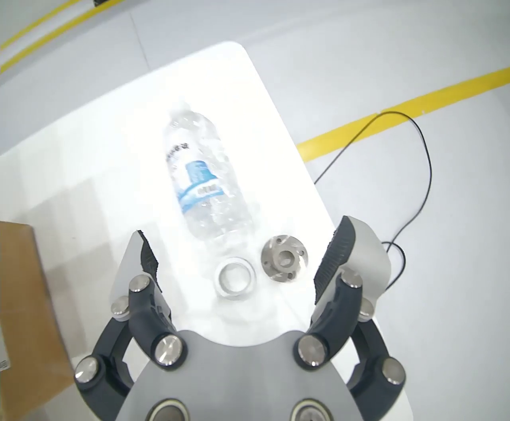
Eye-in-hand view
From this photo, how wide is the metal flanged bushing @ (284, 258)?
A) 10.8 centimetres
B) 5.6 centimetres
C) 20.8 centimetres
B
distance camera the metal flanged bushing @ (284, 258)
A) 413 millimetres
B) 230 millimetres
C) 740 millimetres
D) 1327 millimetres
B
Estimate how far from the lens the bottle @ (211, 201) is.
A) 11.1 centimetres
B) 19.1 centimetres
B
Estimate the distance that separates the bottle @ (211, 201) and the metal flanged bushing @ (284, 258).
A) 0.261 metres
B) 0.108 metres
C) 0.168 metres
B
